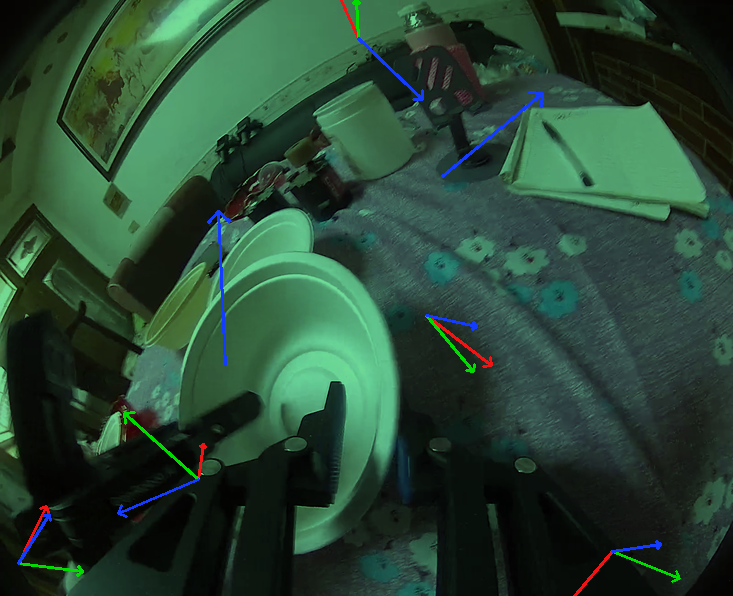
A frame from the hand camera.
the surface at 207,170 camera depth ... 155 centimetres
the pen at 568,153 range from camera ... 16 centimetres
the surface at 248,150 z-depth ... 127 centimetres
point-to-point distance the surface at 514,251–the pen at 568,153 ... 12 centimetres
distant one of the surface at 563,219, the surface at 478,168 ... the surface at 478,168
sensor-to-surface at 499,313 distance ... 14 centimetres
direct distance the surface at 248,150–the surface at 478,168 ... 149 centimetres
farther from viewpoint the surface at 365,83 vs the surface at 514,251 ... the surface at 365,83
